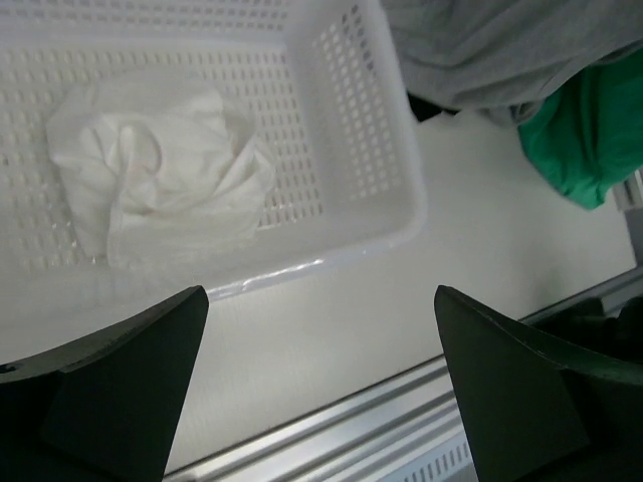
### What camera-frame translation would place the white cloth near (166, 165) exactly where the basket near (311, 64) is (left/right, up/down, forward/back)? Round it.
10 cm to the right, then 12 cm up, then 10 cm forward.

### To reach the fabric near (492, 55), does the white cloth near (166, 165) need to go left or right, judging by the image?
Right.

